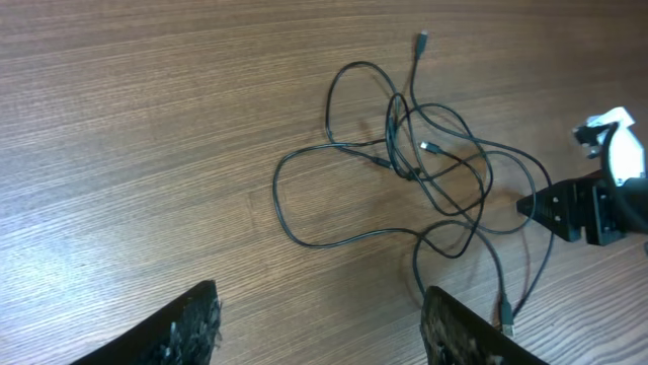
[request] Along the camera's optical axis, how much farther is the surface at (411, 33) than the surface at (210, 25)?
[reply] 80 mm
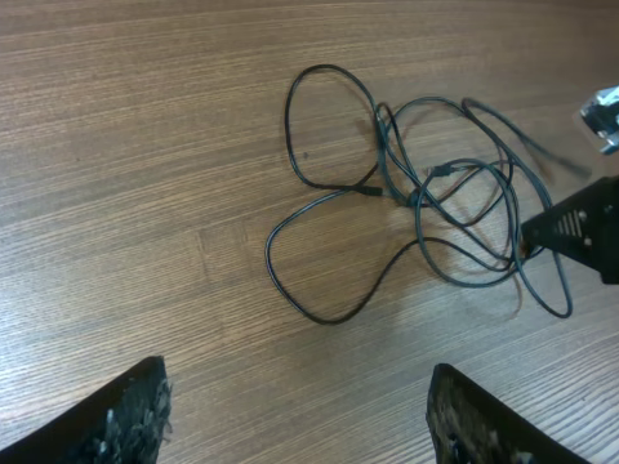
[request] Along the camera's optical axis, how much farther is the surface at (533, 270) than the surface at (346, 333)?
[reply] 77 mm
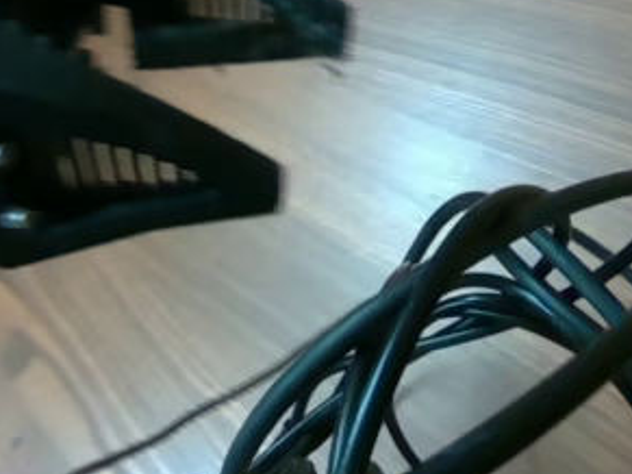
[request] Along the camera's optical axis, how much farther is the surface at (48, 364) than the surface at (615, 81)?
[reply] 212 mm
